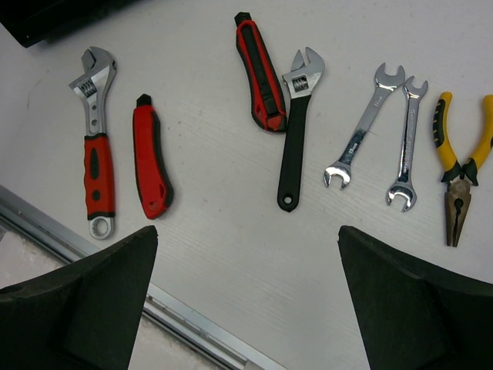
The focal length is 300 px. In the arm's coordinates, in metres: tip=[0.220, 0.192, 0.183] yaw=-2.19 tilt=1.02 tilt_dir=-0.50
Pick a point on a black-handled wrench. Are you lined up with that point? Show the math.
Black-handled wrench: at (303, 76)
Going straight down, the gripper lands at: (280, 236)
Gap right in the image ≈ 0.033 m
Gap up in the image ≈ 0.181 m
Image right, in the arm's axes = (cos(yaw), sin(yaw)) = (cos(-2.19), sin(-2.19)) = (-0.580, -0.814)
Image up, in the arm's axes = (-sin(yaw), cos(yaw)) = (0.814, -0.580)
Move = gap right * image right + gap up * image up = 0.033 * (-0.580, -0.814) + 0.181 * (0.814, -0.580) = (0.128, -0.132) m
Target = tip + move = (0.220, 0.192) + (0.128, -0.132) = (0.348, 0.060) m
Distance to move = sqrt(0.128^2 + (-0.132)^2) = 0.184 m
Lined up (within 0.02 m)? 0.184 >= 0.02, so no
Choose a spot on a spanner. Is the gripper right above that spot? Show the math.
Spanner: at (386, 84)
Going straight down, the gripper lands at: (280, 236)
Gap right in the image ≈ 0.124 m
Gap up in the image ≈ 0.167 m
Image right, in the arm's axes = (cos(yaw), sin(yaw)) = (cos(-2.19), sin(-2.19)) = (-0.580, -0.814)
Image up, in the arm's axes = (-sin(yaw), cos(yaw)) = (0.814, -0.580)
Move = gap right * image right + gap up * image up = 0.124 * (-0.580, -0.814) + 0.167 * (0.814, -0.580) = (0.064, -0.198) m
Target = tip + move = (0.220, 0.192) + (0.064, -0.198) = (0.284, -0.006) m
Distance to move = sqrt(0.064^2 + (-0.198)^2) = 0.208 m
Lined up (within 0.02 m)? 0.208 >= 0.02, so no
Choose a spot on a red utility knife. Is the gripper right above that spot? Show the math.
Red utility knife: at (155, 188)
Going straight down, the gripper lands at: (280, 236)
Gap right in the image ≈ -0.141 m
Gap up in the image ≈ 0.055 m
Image right, in the arm's axes = (cos(yaw), sin(yaw)) = (cos(-2.19), sin(-2.19)) = (-0.580, -0.814)
Image up, in the arm's axes = (-sin(yaw), cos(yaw)) = (0.814, -0.580)
Move = gap right * image right + gap up * image up = -0.141 * (-0.580, -0.814) + 0.055 * (0.814, -0.580) = (0.127, 0.083) m
Target = tip + move = (0.220, 0.192) + (0.127, 0.083) = (0.347, 0.275) m
Distance to move = sqrt(0.127^2 + 0.083^2) = 0.152 m
Lined up (within 0.02 m)? 0.152 >= 0.02, so no
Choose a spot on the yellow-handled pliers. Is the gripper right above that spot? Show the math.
Yellow-handled pliers: at (457, 196)
Going straight down, the gripper lands at: (280, 236)
Gap right in the image ≈ 0.183 m
Gap up in the image ≈ 0.038 m
Image right, in the arm's axes = (cos(yaw), sin(yaw)) = (cos(-2.19), sin(-2.19)) = (-0.580, -0.814)
Image up, in the arm's axes = (-sin(yaw), cos(yaw)) = (0.814, -0.580)
Move = gap right * image right + gap up * image up = 0.183 * (-0.580, -0.814) + 0.038 * (0.814, -0.580) = (-0.075, -0.171) m
Target = tip + move = (0.220, 0.192) + (-0.075, -0.171) = (0.145, 0.021) m
Distance to move = sqrt((-0.075)^2 + (-0.171)^2) = 0.187 m
Lined up (within 0.02 m)? 0.187 >= 0.02, so no
